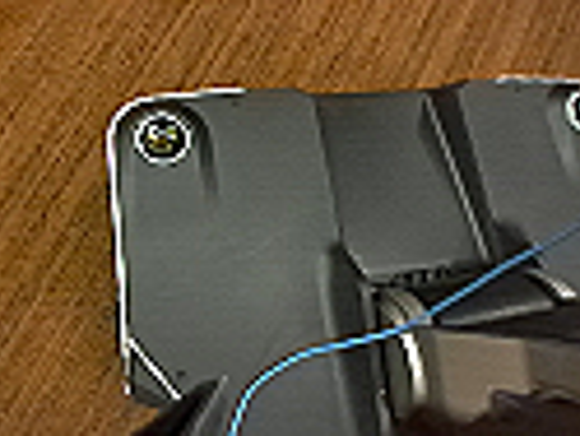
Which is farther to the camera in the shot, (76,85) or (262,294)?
(76,85)

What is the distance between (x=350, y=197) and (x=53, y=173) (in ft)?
1.576

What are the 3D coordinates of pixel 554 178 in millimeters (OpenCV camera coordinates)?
(333, -50, 536)

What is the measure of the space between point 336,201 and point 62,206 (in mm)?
445

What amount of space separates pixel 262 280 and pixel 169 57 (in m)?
0.494

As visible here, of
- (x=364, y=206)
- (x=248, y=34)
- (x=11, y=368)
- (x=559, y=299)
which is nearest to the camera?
(x=559, y=299)

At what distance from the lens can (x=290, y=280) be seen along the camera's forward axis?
426 millimetres

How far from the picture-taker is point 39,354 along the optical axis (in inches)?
25.05

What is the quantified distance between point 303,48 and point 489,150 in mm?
416

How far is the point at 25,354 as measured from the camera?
2.081ft

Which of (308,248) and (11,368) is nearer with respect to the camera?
(308,248)

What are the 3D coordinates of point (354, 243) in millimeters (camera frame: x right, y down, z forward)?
(75, 30, 489)

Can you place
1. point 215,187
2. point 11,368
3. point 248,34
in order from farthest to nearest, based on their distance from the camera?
1. point 248,34
2. point 11,368
3. point 215,187

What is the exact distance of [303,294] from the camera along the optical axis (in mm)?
422

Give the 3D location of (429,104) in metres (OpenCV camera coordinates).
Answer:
(0.184, -0.151, 0.560)

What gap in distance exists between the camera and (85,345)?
0.649m

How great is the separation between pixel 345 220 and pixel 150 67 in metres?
0.461

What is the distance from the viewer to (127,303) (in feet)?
1.313

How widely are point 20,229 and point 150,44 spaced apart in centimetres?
37.3

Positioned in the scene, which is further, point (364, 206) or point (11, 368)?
point (11, 368)

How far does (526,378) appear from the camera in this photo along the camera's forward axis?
262 mm

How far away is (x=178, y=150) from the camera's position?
43.8 centimetres

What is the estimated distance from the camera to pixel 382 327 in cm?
37.1
